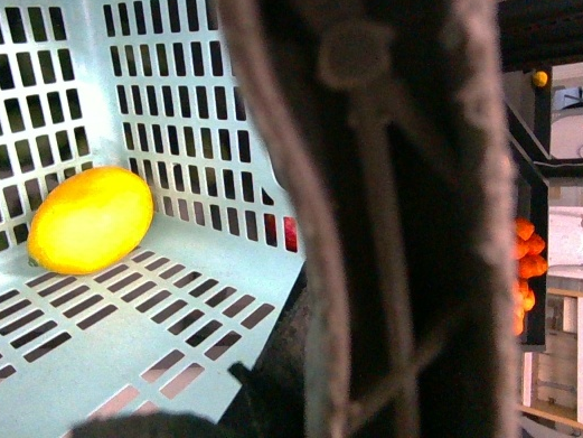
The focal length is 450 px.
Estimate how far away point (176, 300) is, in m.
0.278
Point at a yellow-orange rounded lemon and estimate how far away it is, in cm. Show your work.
Position in the image: (91, 219)
Edges: (37, 263), (143, 180)
Apparent size = √((143 - 37)² + (263 - 180)²) = 135 px
Real size ≈ 8.9 cm
Depth = focal length · real size / apparent size = 450 · 8.9 / 135 = 29.7 cm
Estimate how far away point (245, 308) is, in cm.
26.7
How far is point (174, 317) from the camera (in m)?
0.265
